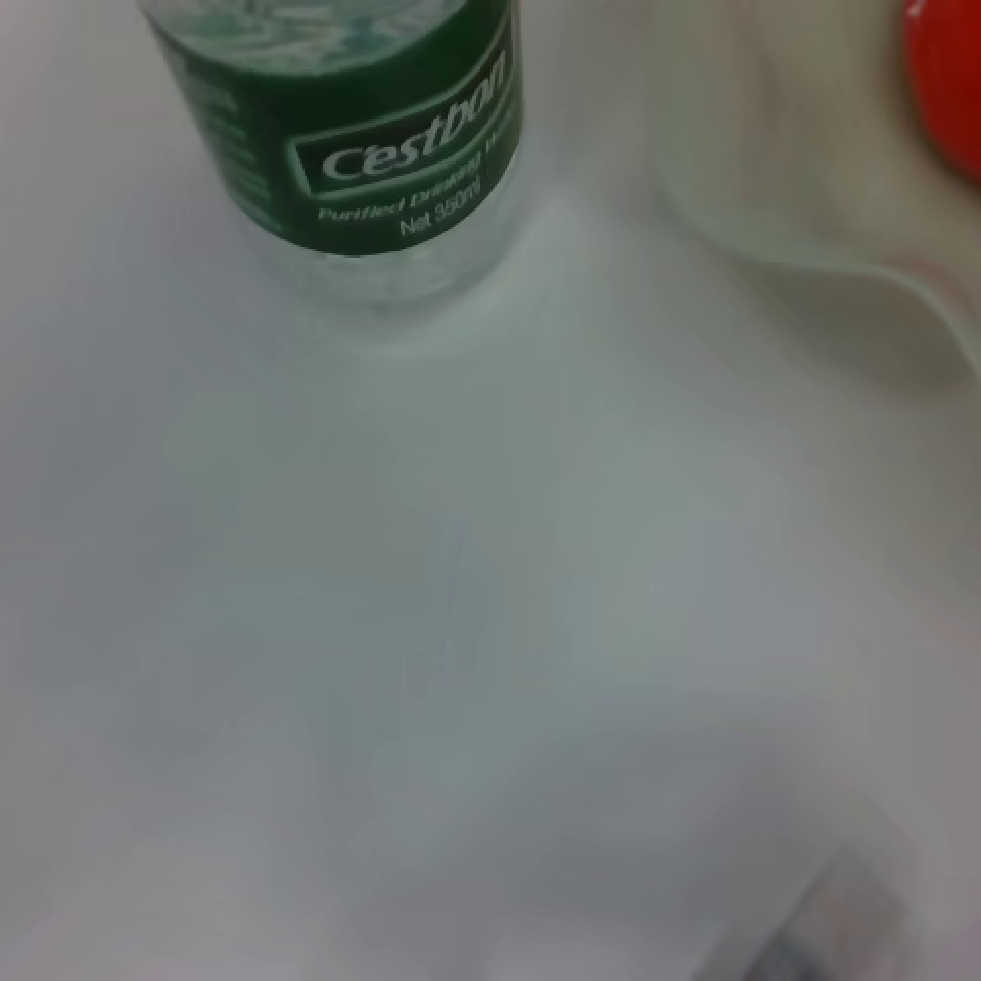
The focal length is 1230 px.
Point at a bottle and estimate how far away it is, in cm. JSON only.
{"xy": [358, 121], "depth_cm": 17.8}
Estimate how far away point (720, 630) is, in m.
0.224
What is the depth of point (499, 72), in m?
0.189
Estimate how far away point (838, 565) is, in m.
0.226
